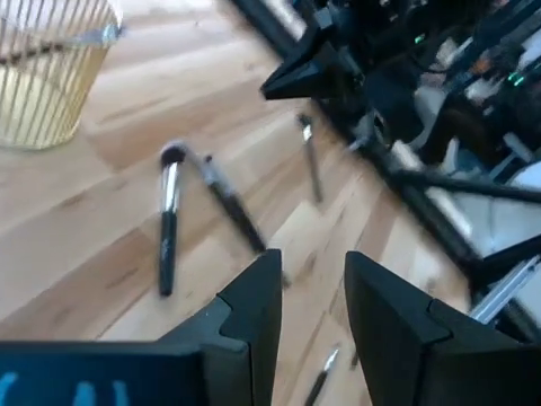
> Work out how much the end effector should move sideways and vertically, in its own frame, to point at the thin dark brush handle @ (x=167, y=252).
10.2 cm left, 7.3 cm down
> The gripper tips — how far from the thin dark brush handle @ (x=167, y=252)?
about 19.9 cm
